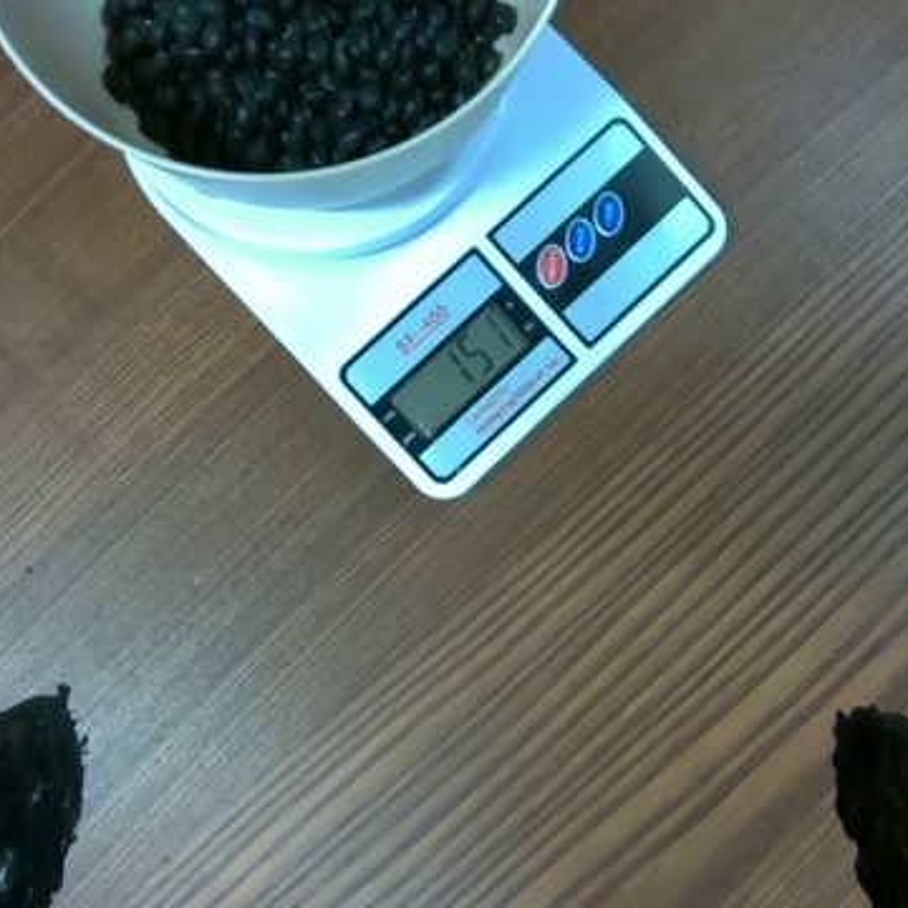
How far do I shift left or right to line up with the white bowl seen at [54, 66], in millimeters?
left by 121
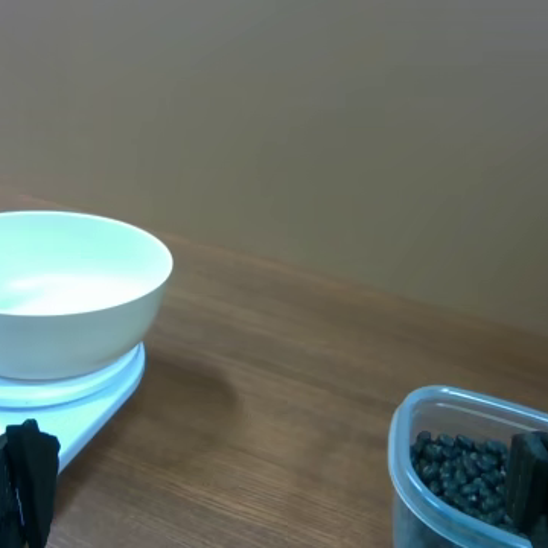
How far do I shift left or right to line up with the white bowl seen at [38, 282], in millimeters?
left by 202
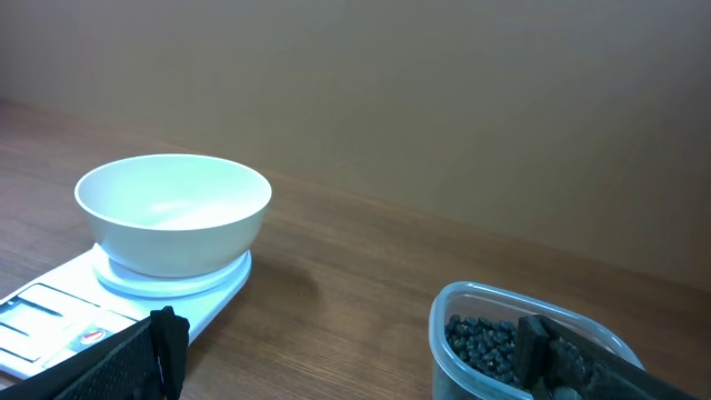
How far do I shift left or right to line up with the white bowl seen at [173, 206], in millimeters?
left by 202
